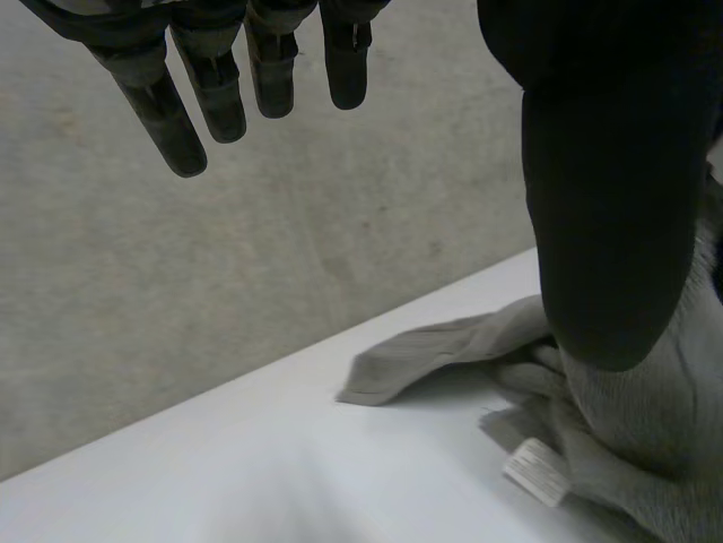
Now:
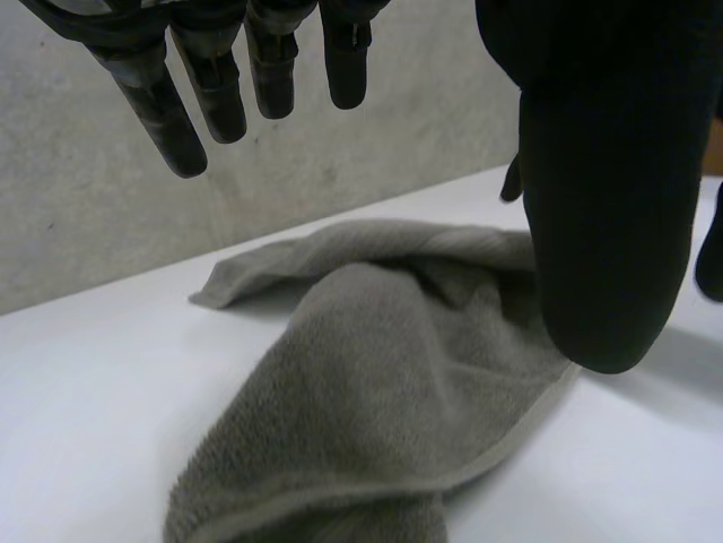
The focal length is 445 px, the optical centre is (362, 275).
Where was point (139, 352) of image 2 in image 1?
[306, 460]
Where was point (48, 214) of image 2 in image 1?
[186, 316]
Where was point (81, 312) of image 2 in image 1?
[225, 412]
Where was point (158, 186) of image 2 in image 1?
[280, 278]
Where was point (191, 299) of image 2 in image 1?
[337, 397]
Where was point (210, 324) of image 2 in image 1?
[369, 424]
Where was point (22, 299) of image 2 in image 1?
[164, 399]
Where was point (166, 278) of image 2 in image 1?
[296, 369]
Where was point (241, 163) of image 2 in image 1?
[353, 248]
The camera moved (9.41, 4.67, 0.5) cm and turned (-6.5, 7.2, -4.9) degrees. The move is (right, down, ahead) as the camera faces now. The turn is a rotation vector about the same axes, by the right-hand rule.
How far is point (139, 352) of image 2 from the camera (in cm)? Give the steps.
Same point in image 1: (306, 460)
Lens distortion: small
Without the rotation = (306, 460) rotated by (6.5, -7.2, 4.9) degrees = (238, 399)
Parallax in x = 238 − 139 = 99 px
Pixels from centre = 238 − 362 = -124 px
Depth = (focal length × move right − pixels from centre × move ahead) ÷ parallax = (445 × 9.41 − (-124) × 0.5) ÷ 99 = (4187.45 − (-62)) ÷ 99 = 4249.45 ÷ 99 = 42.9 cm
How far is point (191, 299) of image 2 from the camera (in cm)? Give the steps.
Same point in image 1: (337, 397)
Lens distortion: small
Without the rotation = (337, 397) rotated by (6.5, -7.2, 4.9) degrees = (273, 341)
Parallax in x = 273 − 191 = 82 px
Pixels from centre = 273 − 362 = -89 px
Depth = (focal length × move right − pixels from centre × move ahead) ÷ parallax = (445 × 9.41 − (-89) × 0.5) ÷ 82 = (4187.45 − (-44.5)) ÷ 82 = 4231.95 ÷ 82 = 51.6 cm
